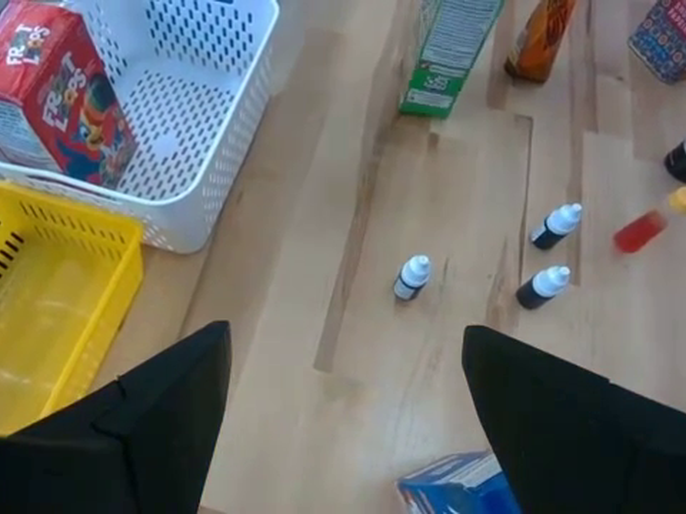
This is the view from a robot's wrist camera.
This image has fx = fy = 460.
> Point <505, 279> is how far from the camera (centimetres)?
about 35.0 cm
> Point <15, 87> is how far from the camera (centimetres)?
about 22.3 cm
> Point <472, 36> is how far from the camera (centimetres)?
about 34.7 cm
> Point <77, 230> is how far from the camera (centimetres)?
about 29.1 cm
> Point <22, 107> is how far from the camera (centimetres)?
about 22.5 cm
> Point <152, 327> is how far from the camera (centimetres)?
about 30.4 cm
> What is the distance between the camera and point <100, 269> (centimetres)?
about 31.2 cm
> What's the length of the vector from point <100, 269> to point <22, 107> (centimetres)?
about 12.2 cm
